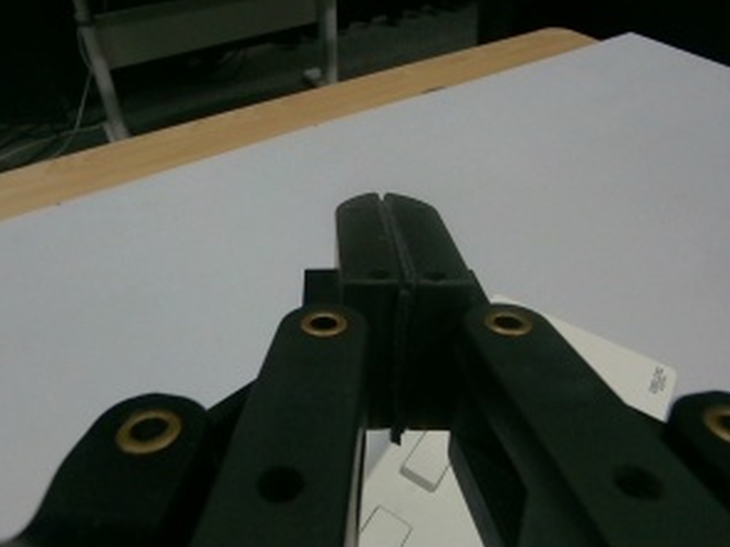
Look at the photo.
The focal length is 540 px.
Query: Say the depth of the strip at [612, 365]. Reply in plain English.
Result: The strip at [612, 365] has a depth from the camera of 24.0 cm.
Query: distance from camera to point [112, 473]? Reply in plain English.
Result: Point [112, 473] sits 5.4 cm from the camera.
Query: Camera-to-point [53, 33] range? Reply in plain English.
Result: The range from the camera to point [53, 33] is 168.1 cm.
